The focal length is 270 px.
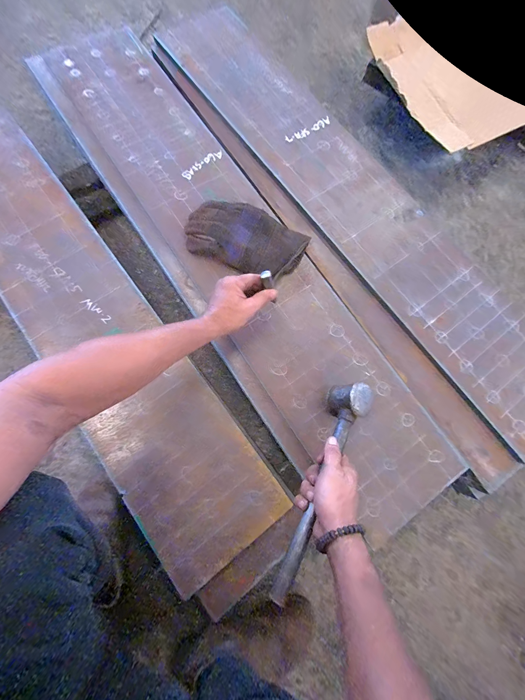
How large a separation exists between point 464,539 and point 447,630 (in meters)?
0.169

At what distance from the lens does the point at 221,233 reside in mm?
508

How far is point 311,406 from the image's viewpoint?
46.9 centimetres

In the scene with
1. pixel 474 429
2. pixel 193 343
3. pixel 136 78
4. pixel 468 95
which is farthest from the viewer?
pixel 468 95

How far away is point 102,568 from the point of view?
1.211 ft

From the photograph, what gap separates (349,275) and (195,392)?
1.271 ft

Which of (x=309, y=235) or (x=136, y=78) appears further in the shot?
(x=136, y=78)

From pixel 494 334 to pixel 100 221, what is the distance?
93.3cm

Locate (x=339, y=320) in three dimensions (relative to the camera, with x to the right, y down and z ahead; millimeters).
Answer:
(150, -56, 520)

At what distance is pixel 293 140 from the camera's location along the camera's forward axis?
0.618 meters

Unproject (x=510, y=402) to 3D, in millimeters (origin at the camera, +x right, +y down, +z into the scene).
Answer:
(462, 98, 502)

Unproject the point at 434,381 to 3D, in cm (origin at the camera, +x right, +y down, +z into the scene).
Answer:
(31.2, 5.8, 48.9)

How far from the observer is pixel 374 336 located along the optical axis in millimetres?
531

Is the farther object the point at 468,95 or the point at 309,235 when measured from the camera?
the point at 468,95

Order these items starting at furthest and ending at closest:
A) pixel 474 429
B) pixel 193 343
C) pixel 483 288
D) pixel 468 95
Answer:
pixel 468 95, pixel 483 288, pixel 474 429, pixel 193 343

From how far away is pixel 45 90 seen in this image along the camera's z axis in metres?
0.642

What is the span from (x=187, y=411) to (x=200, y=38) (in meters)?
0.891

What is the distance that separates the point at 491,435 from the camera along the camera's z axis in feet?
1.526

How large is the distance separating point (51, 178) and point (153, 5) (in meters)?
0.825

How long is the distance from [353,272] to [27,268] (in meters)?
0.664

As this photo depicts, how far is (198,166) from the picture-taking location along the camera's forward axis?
58.3cm

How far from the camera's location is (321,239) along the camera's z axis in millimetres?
566

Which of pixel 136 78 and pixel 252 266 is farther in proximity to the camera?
pixel 136 78
